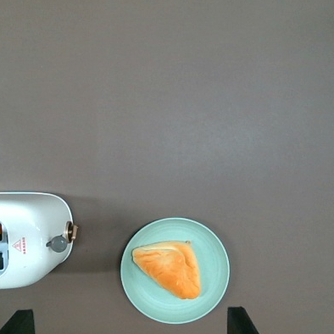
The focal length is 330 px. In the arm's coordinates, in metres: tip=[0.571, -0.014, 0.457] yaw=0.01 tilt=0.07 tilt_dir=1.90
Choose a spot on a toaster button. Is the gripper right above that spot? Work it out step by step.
Toaster button: pixel (59, 242)
Where the gripper would land: (156, 207)
Offset right in the picture ≈ -0.140 m
Offset up in the picture ≈ -0.034 m
Picture right, in the arm's axes = (cos(yaw), sin(yaw)) = (cos(0.01), sin(0.01)) = (1.000, 0.010)
Picture up, in the arm's axes = (-sin(yaw), cos(yaw)) = (-0.010, 1.000)
Move = offset right × picture right + offset up × picture up = -0.140 × (1.000, 0.010) + (-0.034) × (-0.010, 1.000) = (-0.140, -0.035) m
New position = tip + move = (0.571, -0.014) + (-0.140, -0.035) = (0.431, -0.049) m
Distance to move = √((-0.140)² + (-0.035)²) = 0.144 m
Lined up (within 0.02 m)? 0.144 ≥ 0.02, so no
